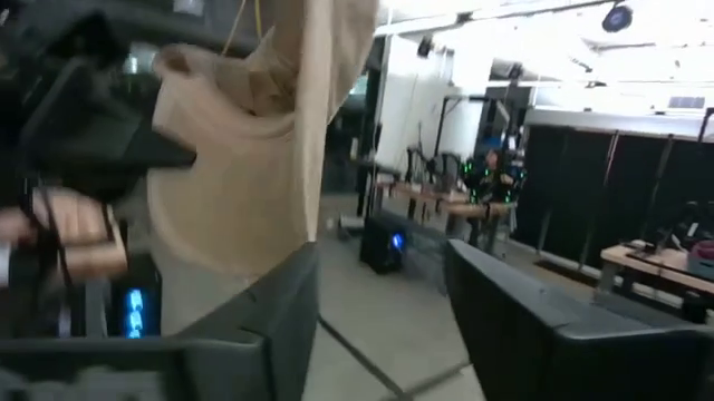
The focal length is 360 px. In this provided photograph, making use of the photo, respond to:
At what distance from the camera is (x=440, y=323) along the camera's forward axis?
2726mm

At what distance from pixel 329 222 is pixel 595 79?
12.404 feet

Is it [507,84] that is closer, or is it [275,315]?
[275,315]

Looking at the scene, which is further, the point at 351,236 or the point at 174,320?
the point at 351,236

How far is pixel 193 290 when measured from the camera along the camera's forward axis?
119.35 inches

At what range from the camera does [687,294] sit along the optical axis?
2.017 metres

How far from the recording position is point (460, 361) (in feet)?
7.494

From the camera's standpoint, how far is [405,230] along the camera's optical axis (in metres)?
3.616

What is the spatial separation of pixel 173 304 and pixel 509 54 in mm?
4562

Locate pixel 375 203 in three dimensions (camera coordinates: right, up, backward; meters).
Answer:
(0.218, -0.037, -3.969)

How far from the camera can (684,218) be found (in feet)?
8.012

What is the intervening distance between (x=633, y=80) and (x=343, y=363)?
14.711ft

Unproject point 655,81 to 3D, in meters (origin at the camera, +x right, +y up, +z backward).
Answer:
(3.334, 1.312, -3.985)

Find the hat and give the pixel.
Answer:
[257,145]

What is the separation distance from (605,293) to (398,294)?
1.507m

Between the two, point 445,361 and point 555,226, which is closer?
point 445,361

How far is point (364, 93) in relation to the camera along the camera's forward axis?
4.706 m

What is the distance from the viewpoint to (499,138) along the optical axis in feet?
14.005
